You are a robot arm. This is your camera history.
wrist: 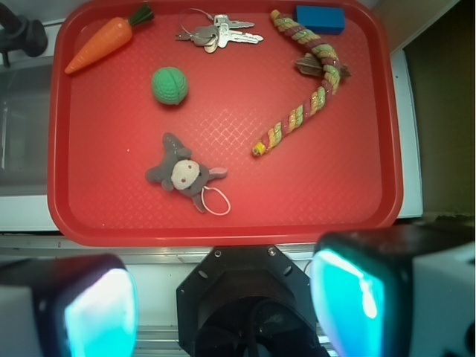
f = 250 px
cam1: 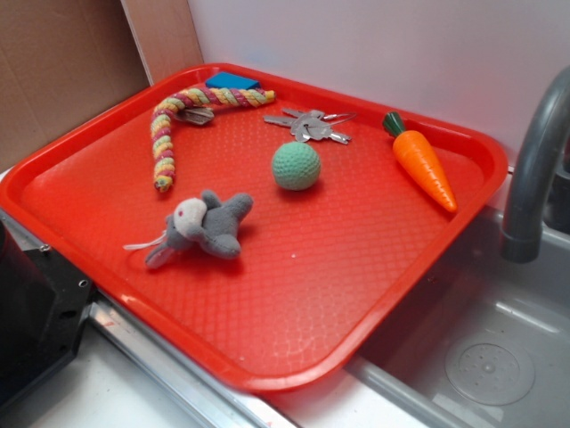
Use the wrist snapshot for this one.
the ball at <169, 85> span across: 4 cm
